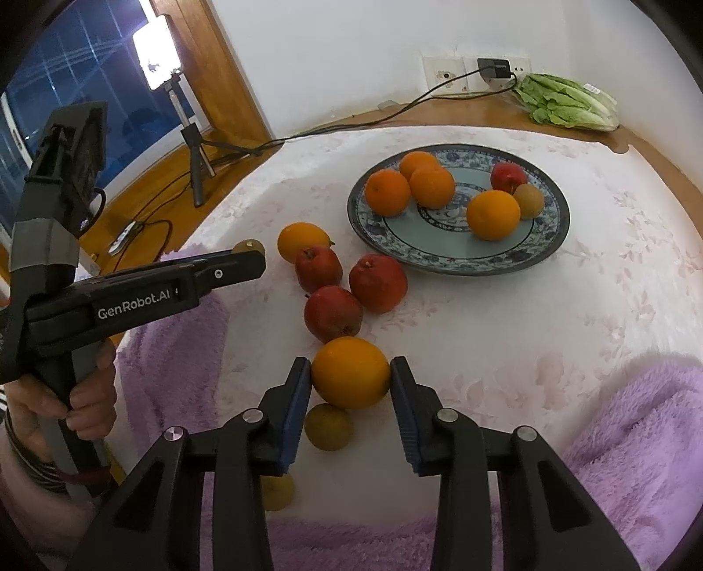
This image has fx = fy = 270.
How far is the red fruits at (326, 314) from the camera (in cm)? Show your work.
Physical size ≈ 3.1 cm
Edge pixels: (304, 320), (360, 305)
Apparent size = √((360 - 304)² + (320 - 305)²) = 58 px
Depth = focal length × physical size / apparent size = 270 × 3.1 / 58 = 14.4 cm
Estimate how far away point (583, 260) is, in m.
0.137
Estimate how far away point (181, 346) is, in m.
0.162
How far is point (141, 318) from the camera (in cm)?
8.2
